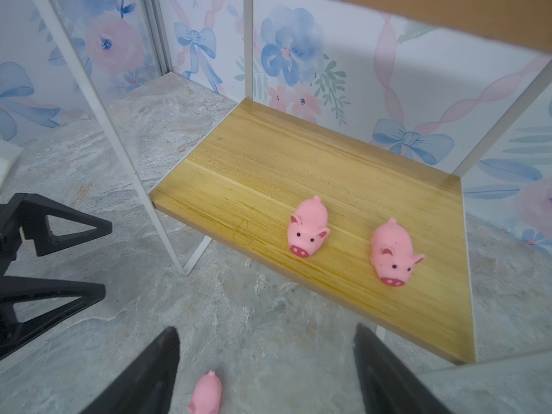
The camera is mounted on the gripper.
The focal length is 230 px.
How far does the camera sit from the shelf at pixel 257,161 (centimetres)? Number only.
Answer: 25.9
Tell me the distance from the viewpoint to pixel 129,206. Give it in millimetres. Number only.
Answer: 396
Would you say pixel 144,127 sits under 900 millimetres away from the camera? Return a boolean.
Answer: True
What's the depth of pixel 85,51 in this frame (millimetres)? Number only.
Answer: 522
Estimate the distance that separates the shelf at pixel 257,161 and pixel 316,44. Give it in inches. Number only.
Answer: 13.4
